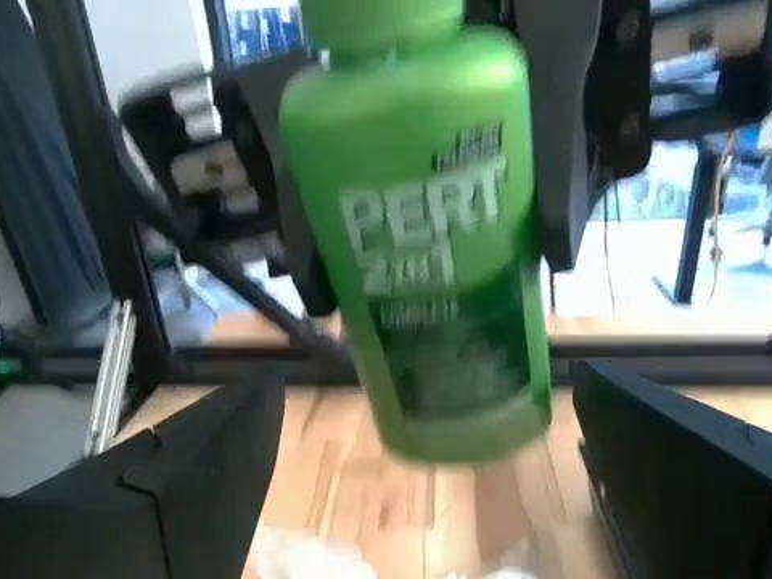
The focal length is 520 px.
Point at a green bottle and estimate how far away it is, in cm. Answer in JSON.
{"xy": [406, 113], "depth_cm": 7.2}
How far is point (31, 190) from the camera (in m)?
2.35
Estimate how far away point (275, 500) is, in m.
0.42
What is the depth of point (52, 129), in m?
2.41
